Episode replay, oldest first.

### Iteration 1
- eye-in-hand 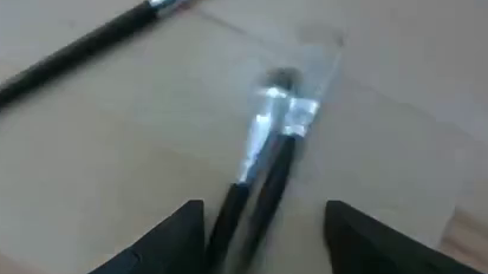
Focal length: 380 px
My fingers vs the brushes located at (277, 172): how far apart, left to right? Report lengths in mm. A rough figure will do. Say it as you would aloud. right: three millimetres

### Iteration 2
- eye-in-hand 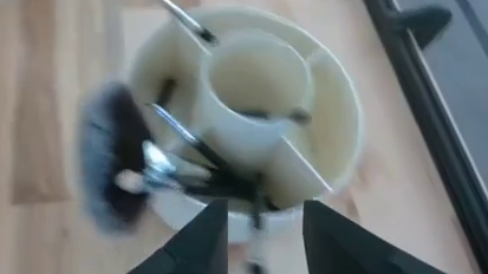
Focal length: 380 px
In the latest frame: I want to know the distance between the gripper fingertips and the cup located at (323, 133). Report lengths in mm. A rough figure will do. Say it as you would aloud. one hundred forty-two millimetres
